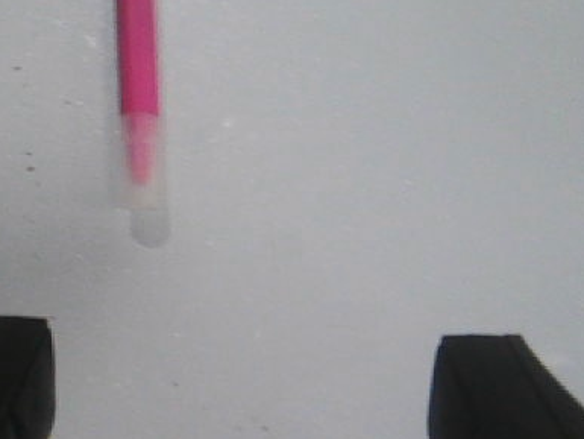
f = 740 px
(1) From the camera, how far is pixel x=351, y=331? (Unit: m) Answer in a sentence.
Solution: The depth is 0.285 m.
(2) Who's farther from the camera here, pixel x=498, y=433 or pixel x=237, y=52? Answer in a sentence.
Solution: That would be pixel x=237, y=52.
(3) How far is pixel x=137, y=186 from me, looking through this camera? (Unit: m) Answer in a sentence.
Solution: The camera is 0.286 m from pixel x=137, y=186.
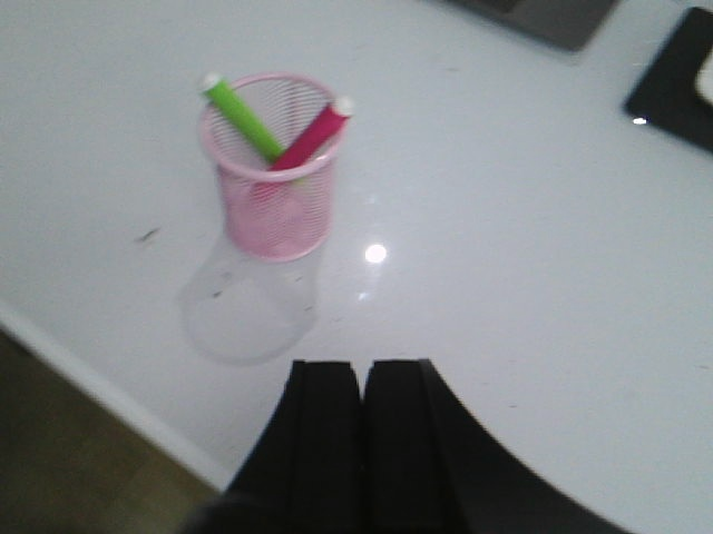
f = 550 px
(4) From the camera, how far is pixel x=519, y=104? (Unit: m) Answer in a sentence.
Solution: The depth is 0.509 m.
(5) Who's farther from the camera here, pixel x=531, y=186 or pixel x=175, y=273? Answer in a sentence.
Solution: That would be pixel x=531, y=186.
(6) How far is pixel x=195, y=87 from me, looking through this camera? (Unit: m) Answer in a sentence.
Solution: The camera is 0.498 m from pixel x=195, y=87.
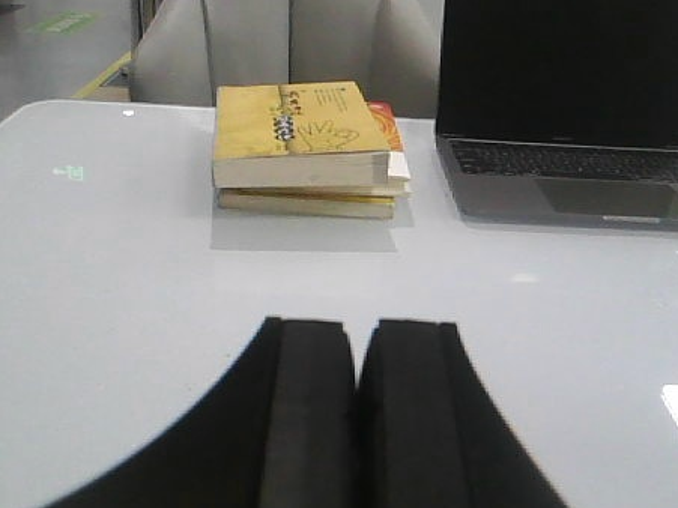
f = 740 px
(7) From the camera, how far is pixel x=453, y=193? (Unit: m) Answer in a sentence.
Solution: The depth is 0.686 m.
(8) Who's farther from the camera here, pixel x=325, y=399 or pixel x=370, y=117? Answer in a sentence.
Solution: That would be pixel x=370, y=117.
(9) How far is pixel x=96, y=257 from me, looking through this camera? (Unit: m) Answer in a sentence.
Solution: The camera is 0.559 m from pixel x=96, y=257.
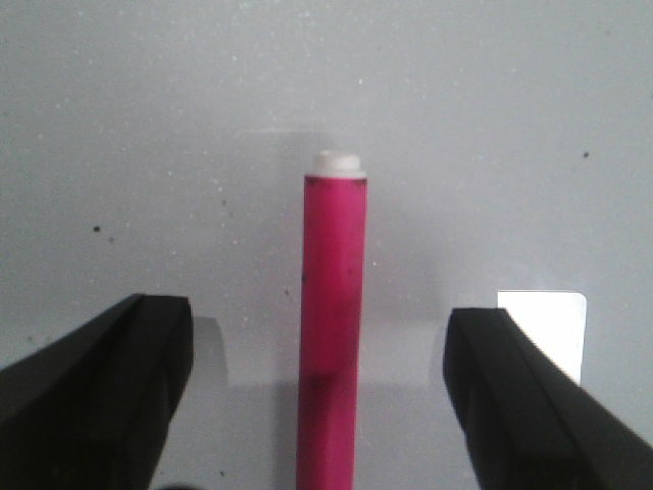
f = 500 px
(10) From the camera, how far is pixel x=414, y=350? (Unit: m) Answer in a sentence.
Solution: The depth is 0.141 m.
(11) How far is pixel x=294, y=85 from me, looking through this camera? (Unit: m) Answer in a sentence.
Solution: The camera is 0.132 m from pixel x=294, y=85.
